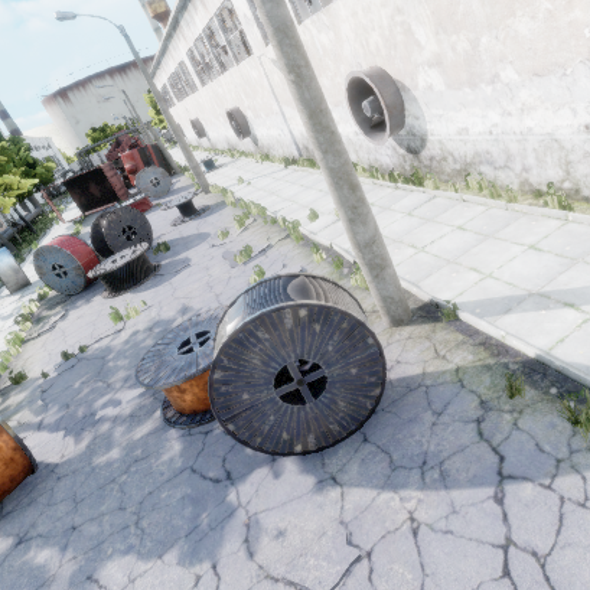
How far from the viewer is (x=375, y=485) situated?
208 inches

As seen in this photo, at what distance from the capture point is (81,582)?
6.15 metres

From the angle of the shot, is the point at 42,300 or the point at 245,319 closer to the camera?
the point at 245,319

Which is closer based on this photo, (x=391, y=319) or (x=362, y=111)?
(x=391, y=319)

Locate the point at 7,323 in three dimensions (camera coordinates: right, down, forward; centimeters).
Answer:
(-1033, 88, 1833)

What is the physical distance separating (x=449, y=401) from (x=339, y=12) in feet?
37.0

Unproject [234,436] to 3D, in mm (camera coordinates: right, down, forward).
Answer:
(-673, 1624, 5804)

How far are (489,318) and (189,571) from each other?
4.91 metres

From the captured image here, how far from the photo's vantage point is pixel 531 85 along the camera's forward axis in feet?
25.4

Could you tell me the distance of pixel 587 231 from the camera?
7.33 meters

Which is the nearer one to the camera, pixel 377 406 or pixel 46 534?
pixel 377 406

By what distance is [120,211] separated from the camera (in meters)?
18.3

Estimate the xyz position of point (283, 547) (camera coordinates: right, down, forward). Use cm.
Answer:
(-8, 259, 521)

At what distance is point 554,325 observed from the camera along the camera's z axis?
5.95 meters

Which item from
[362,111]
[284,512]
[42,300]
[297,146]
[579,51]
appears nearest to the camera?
[284,512]

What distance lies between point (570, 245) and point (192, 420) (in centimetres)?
679

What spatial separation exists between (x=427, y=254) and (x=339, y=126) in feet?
29.4

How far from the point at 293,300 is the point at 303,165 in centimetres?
1659

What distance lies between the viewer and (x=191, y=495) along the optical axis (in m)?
6.49

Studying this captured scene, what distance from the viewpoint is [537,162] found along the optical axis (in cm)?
864

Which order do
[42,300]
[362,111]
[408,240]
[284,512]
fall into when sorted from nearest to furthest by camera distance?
[284,512] < [408,240] < [362,111] < [42,300]

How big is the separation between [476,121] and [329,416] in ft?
24.4

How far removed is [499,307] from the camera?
6.75 metres
